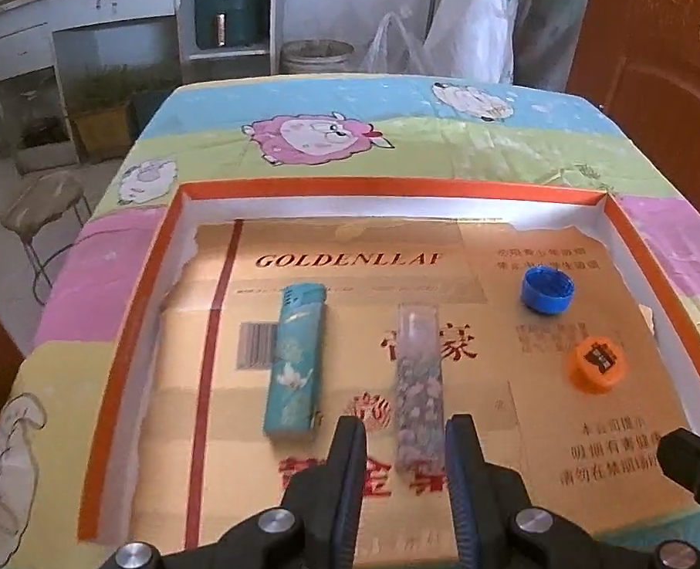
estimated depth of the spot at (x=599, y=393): 21.6 centimetres.
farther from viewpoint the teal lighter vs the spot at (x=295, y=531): The teal lighter.
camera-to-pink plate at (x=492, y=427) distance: No pink plate in view.
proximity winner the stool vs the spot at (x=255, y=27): The stool.
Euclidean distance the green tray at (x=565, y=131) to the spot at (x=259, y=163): Not visible.
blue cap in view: Yes.
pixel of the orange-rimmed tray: (x=129, y=339)
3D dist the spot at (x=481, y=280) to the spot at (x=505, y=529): 21.0 centimetres.
